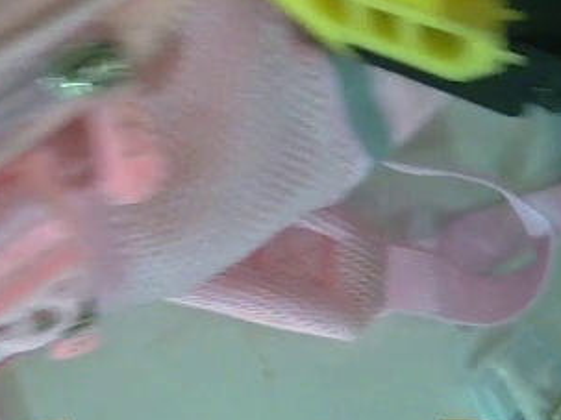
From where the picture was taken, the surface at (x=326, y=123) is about 19.5 cm away.
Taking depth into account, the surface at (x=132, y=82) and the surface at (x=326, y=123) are 5.8 cm apart.
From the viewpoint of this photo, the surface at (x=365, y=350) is 28.6 cm away.
